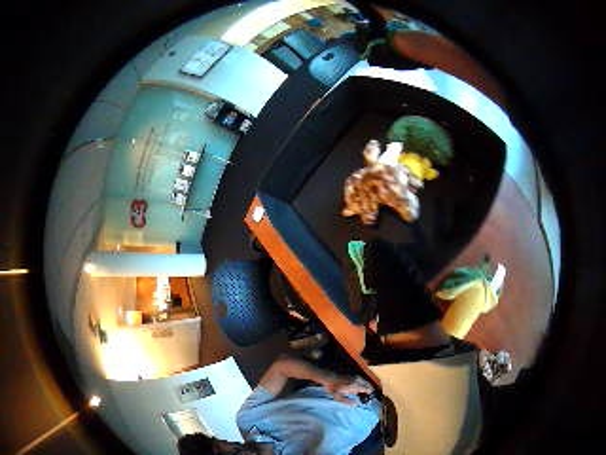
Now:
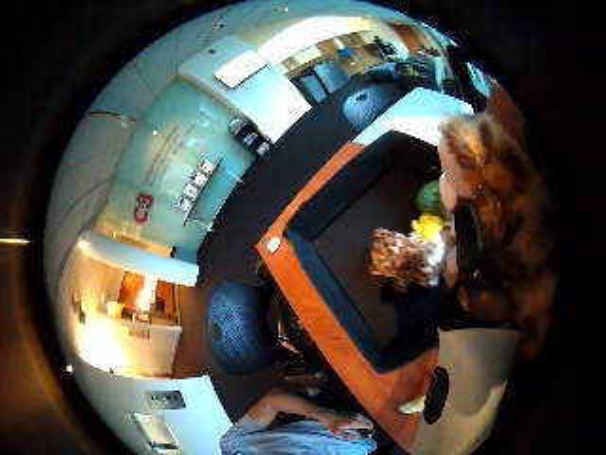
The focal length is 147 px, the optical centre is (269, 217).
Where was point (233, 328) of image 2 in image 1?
[239, 302]
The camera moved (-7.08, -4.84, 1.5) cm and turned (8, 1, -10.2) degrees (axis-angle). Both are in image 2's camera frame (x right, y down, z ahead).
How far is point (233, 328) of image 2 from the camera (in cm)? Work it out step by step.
In image 1: (239, 302)
Lens distortion: too large to triangulate
Depth by eye: about 54.7 cm
